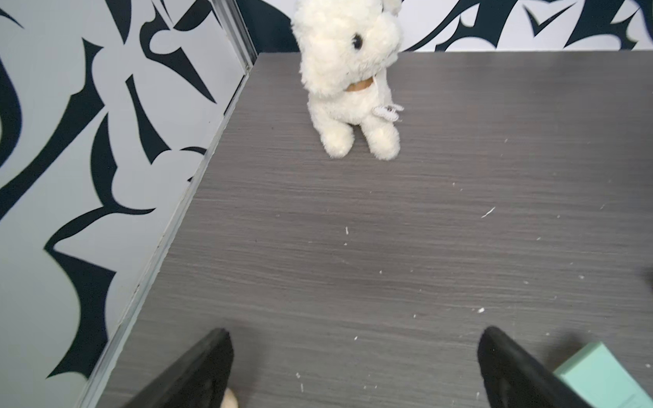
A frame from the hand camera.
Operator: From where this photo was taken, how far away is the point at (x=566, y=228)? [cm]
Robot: 29.3cm
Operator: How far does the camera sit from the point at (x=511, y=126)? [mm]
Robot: 380mm
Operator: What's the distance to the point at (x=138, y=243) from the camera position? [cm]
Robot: 41.6cm
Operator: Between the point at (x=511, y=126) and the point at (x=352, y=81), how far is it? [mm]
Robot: 277mm
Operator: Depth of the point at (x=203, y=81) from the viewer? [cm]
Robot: 51.1cm
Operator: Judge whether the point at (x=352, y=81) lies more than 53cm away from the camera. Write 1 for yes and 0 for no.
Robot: 0
